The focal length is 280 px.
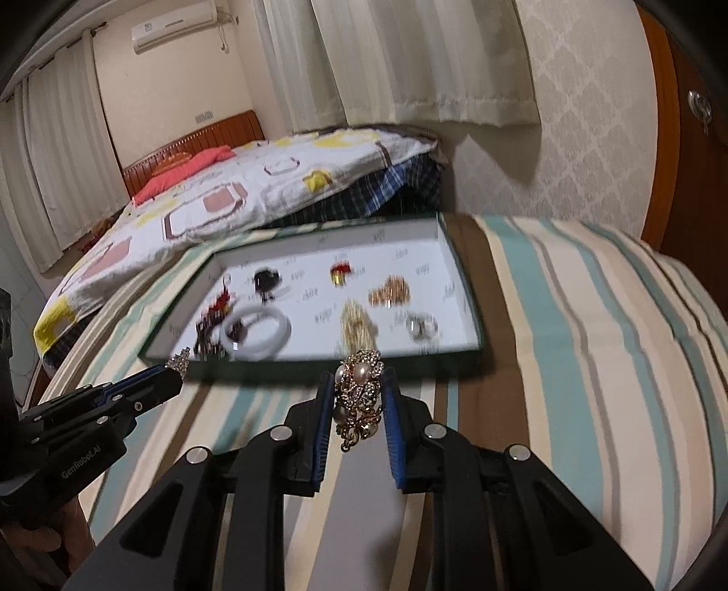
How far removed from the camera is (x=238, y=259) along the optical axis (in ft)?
1.268

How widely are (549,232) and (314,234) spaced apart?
0.350 meters

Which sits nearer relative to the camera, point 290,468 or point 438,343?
point 290,468

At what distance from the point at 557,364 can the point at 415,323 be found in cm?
12.5

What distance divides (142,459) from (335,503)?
0.188 m

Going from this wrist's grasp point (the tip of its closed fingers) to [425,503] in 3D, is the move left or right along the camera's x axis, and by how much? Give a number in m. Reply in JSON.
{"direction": "right", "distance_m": 0.040}

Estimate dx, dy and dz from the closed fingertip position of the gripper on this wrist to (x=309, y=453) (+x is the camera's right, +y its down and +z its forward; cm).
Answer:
(-1.4, 0.3, -5.9)

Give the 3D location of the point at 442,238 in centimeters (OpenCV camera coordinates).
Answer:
(9.9, -8.3, 30.2)

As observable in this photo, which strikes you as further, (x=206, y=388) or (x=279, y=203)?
(x=279, y=203)

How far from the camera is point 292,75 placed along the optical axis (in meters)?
1.024

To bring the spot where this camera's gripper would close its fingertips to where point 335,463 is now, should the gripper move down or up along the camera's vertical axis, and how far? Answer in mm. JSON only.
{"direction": "down", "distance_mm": 63}

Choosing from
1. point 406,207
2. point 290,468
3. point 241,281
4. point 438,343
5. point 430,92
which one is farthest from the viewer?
point 406,207

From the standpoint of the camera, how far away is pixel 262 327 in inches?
10.97

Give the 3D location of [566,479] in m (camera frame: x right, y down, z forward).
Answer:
(0.132, 0.106, 0.113)

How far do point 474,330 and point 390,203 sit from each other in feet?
2.295

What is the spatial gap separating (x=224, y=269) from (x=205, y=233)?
299mm

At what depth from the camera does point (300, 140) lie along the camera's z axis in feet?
3.932

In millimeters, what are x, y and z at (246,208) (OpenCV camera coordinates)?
(-289, -272, 663)

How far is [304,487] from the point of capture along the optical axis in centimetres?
6.2

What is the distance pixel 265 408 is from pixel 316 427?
0.474 ft

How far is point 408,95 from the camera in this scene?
675 millimetres

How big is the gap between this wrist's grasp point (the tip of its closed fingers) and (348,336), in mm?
102

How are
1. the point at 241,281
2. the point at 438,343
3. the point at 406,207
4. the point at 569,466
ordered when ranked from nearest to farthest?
the point at 569,466 < the point at 438,343 < the point at 241,281 < the point at 406,207

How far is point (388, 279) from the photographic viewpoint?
0.296 meters

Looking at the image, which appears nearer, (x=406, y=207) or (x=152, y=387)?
(x=152, y=387)

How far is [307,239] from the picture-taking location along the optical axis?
35.8 cm

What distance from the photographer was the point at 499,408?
0.166 metres
